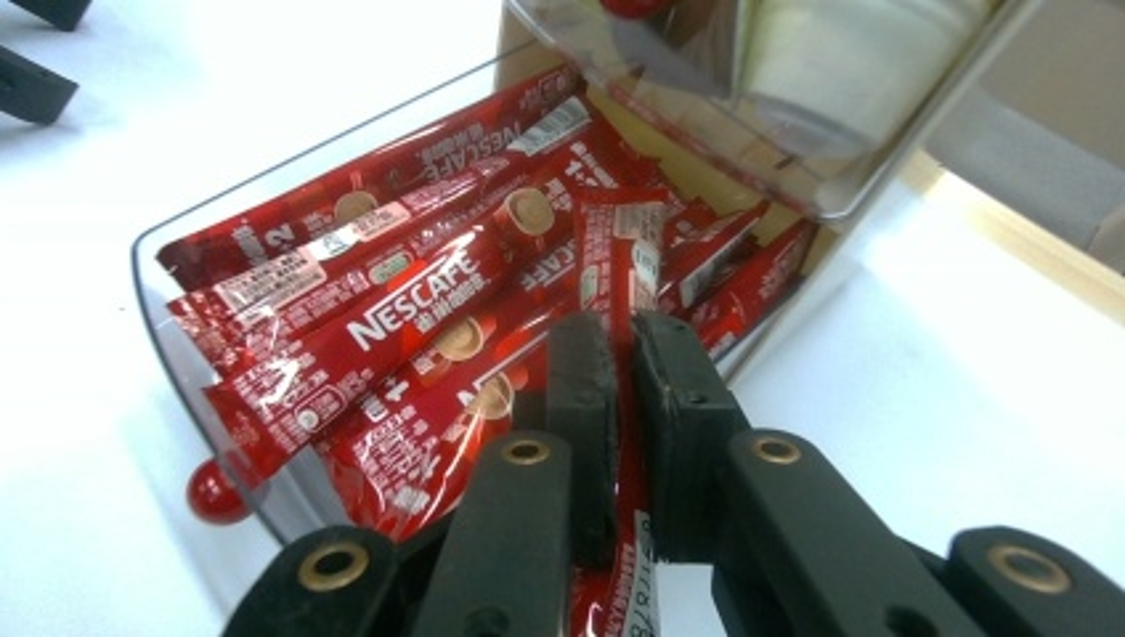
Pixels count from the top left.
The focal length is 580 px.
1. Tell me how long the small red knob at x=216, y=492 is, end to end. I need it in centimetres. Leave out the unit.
1.5
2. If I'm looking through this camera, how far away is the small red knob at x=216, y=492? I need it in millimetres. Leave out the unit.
136
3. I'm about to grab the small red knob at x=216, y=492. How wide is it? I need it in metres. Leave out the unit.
0.010
